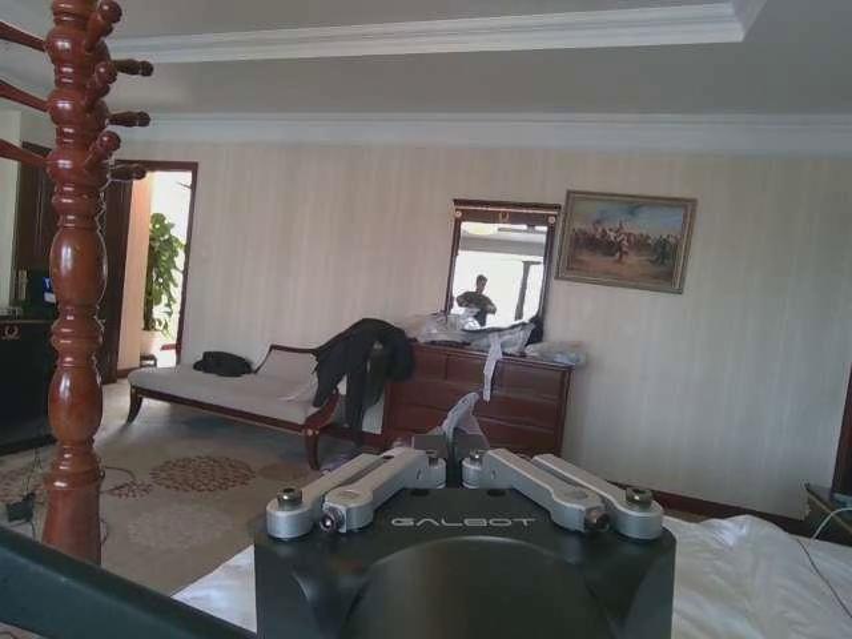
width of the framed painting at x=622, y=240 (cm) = 81.7
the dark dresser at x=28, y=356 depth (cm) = 310.3
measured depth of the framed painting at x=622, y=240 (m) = 3.468
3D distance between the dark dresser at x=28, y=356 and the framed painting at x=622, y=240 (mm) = 3796
